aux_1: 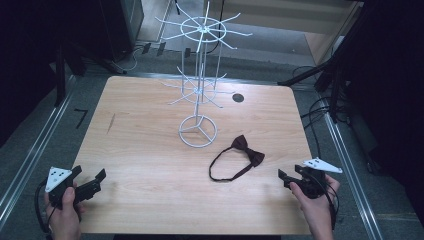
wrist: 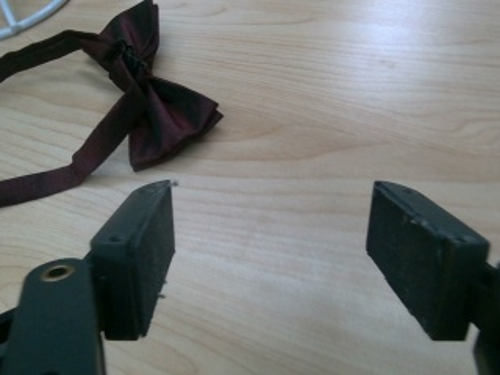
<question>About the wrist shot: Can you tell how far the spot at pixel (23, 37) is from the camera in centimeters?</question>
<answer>approximately 25.1 cm</answer>
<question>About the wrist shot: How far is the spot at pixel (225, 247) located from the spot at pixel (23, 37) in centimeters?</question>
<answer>approximately 23.0 cm</answer>
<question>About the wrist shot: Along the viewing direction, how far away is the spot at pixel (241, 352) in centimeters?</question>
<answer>approximately 14.0 cm</answer>
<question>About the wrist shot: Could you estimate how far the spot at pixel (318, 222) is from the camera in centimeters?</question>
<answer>approximately 16.5 cm</answer>
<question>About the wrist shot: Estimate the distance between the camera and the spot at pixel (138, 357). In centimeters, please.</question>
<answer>approximately 14.2 cm</answer>
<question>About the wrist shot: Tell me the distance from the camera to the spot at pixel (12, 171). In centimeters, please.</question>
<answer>approximately 19.3 cm</answer>
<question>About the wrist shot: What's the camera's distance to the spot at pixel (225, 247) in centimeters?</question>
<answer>approximately 16.2 cm</answer>
